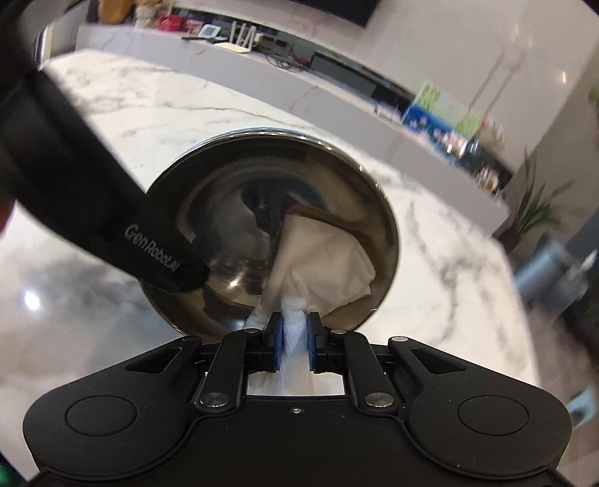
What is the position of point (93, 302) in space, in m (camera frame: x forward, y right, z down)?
(0.143, -0.131, 0.032)

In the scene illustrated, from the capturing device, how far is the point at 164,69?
0.450m

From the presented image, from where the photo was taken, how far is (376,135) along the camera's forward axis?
1.262 m

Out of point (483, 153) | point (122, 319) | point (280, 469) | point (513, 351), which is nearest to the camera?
point (280, 469)

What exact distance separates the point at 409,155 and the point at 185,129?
122.8cm

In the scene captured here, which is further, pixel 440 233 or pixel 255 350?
pixel 440 233

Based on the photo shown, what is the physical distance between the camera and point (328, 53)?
1.295 m

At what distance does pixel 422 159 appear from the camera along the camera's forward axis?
1.252m

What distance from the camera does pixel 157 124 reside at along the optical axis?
296 millimetres

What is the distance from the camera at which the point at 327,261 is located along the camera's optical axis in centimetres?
13.7

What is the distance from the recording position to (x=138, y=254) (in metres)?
0.067

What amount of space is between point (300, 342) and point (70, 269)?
0.533 ft

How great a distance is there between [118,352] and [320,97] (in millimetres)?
1389

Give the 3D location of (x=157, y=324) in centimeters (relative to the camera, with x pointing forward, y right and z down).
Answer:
(15.4, -8.7, 4.5)

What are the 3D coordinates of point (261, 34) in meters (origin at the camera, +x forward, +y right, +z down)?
(1.275, -0.218, -1.286)

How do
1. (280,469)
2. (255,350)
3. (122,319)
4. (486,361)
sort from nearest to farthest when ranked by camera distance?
(280,469), (255,350), (122,319), (486,361)

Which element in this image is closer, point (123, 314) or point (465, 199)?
point (123, 314)

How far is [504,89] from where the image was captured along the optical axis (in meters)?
1.038

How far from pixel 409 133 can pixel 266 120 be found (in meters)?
1.129

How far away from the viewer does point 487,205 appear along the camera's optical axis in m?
1.248

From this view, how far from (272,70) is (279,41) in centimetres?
31.9

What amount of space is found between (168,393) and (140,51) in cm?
203.4

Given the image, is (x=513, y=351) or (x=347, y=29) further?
(x=347, y=29)
